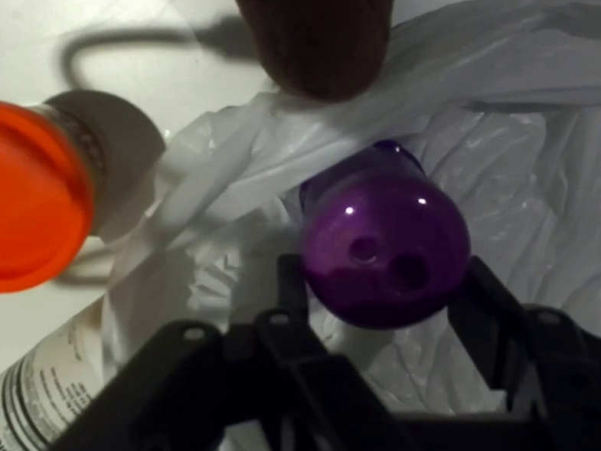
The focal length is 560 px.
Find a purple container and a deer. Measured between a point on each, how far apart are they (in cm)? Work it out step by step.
Purple container: pixel (387, 232), depth ≈ 14.6 cm
Deer: pixel (313, 19), depth ≈ 13.9 cm
Difference across the image ≈ 5.7 cm
Depth difference = 14.6 − 13.9 = 0.7 cm
Straight-line distance = √(difference across the image² + depth difference²) = √(5.7² + 0.7²) = 5.7 cm
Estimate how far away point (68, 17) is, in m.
0.183
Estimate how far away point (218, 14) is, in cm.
18.4
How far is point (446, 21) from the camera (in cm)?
18.4
